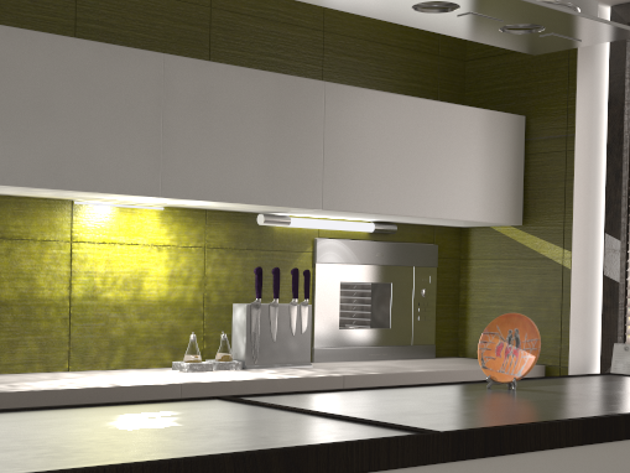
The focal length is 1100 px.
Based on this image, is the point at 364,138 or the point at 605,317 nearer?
the point at 364,138

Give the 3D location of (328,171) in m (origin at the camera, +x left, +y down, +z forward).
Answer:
(-0.04, -0.22, 3.73)

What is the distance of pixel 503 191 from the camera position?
4.33 m

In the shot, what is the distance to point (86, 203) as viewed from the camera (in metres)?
3.48

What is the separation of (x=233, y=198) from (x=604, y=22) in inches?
53.2

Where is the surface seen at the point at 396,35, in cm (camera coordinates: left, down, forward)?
(-32, -79, 443)

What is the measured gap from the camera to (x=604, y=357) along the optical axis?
429 cm

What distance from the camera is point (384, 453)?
1.81 m

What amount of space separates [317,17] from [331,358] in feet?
4.19

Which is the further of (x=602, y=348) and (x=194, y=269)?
(x=602, y=348)

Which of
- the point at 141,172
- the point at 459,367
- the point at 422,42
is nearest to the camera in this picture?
the point at 141,172

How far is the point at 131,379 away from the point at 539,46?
1.49 meters

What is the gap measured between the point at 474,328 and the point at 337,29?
53.3 inches

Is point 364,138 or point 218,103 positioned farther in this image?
point 364,138

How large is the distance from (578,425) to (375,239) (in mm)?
2229

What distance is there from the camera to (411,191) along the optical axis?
3994 mm

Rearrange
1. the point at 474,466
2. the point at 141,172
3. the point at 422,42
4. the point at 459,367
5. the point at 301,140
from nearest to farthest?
the point at 474,466
the point at 141,172
the point at 301,140
the point at 459,367
the point at 422,42

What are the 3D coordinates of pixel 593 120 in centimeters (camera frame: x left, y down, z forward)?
(-107, -44, 433)

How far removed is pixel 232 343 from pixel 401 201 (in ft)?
2.61

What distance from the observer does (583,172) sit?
14.1 ft

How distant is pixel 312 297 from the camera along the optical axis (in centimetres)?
411

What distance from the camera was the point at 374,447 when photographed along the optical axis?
1.79 metres

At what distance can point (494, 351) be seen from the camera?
2833 millimetres
